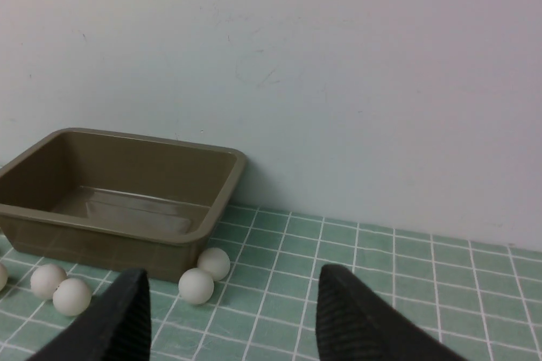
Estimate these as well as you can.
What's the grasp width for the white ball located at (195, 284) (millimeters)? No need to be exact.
41 mm
